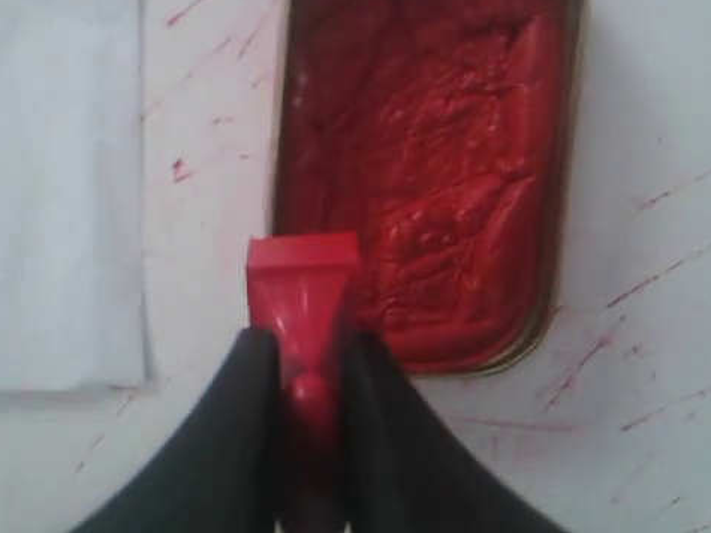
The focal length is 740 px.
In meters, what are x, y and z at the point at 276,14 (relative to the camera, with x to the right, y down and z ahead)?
(-0.023, -0.074, 0.211)

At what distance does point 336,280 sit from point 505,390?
12.5 centimetres

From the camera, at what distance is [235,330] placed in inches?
8.80

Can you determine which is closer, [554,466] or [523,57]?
[523,57]

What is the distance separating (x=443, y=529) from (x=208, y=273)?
0.526 ft

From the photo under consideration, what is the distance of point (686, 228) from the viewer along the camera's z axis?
233 millimetres

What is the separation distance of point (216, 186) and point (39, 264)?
5.7 cm

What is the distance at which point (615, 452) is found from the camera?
240 mm

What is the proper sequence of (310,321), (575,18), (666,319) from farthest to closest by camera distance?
1. (666,319)
2. (575,18)
3. (310,321)

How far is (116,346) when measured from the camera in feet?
0.723

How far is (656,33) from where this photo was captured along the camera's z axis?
22.4cm

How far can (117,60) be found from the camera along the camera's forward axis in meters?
0.209

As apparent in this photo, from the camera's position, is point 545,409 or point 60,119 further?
point 545,409

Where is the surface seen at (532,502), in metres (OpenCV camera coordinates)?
(0.055, 0.073, 0.240)

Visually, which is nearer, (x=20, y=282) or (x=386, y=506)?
(x=386, y=506)

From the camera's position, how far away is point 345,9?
0.202 meters

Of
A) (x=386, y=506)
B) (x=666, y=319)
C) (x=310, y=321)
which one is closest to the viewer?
(x=386, y=506)

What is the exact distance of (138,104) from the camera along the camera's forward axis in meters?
0.211

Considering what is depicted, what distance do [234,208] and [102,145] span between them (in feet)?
0.140

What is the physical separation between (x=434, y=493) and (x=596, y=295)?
17.0cm

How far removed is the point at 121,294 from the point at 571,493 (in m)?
0.152

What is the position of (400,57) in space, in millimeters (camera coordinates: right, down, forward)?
(13, -60, 209)

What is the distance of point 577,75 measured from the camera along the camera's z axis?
211 millimetres
